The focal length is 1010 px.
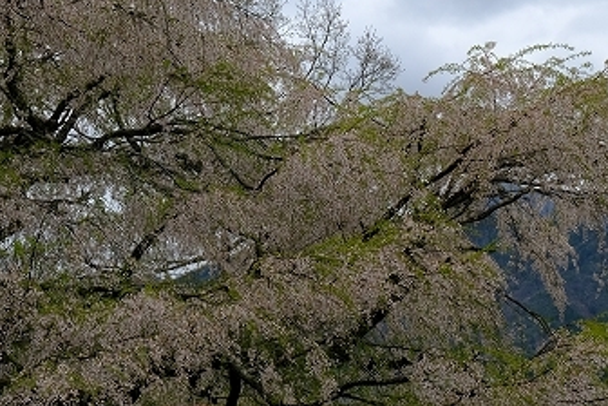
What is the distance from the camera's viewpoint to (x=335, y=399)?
1058 centimetres

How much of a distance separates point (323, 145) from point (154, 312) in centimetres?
281

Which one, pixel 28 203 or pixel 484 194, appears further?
pixel 484 194

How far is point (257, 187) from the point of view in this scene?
1102 centimetres

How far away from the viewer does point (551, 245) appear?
12715 millimetres

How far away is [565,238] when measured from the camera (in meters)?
12.5

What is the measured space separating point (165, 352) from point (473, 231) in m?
5.11

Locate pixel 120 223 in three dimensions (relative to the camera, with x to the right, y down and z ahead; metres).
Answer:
(-1.93, 0.22, 10.51)

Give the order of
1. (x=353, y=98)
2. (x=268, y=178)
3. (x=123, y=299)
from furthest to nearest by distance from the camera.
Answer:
(x=353, y=98) > (x=268, y=178) > (x=123, y=299)

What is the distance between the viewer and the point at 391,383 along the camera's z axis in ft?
34.8

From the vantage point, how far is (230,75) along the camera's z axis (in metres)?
11.0

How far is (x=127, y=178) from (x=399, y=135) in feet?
10.3

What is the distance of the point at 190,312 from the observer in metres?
8.86

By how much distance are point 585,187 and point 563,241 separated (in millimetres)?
975

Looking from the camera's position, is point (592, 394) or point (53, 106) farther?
point (53, 106)

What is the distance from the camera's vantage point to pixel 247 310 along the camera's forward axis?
8.92 m

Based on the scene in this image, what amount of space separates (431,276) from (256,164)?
2743 mm

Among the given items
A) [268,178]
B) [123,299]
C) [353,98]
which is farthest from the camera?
[353,98]

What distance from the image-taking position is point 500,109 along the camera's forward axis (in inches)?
463

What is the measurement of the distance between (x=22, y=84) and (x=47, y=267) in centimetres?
264

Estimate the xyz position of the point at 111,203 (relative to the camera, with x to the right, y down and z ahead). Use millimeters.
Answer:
(-2085, 12, 10831)

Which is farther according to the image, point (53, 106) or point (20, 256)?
point (53, 106)

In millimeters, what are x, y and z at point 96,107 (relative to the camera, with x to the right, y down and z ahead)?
(-2408, -1104, 11589)
